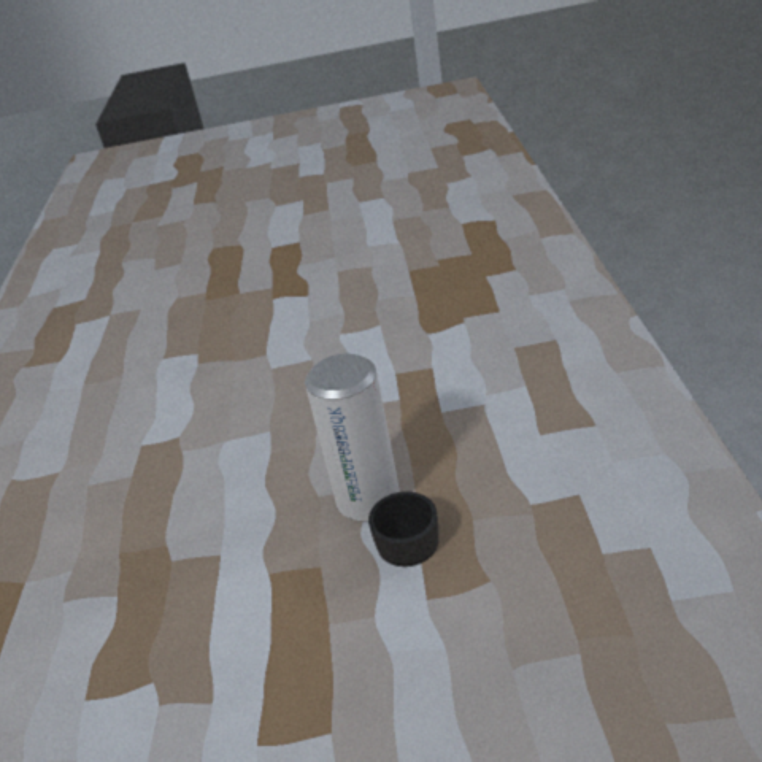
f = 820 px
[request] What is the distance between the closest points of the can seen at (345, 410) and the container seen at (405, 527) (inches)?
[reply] 0.2
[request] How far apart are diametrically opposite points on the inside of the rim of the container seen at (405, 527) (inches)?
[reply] 1.8
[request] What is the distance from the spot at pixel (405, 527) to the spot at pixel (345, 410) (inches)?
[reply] 4.7
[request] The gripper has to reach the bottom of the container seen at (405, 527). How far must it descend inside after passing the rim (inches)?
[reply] 1.1
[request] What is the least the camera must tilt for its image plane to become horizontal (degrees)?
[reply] 53
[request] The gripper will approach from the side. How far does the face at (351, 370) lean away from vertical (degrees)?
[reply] 90
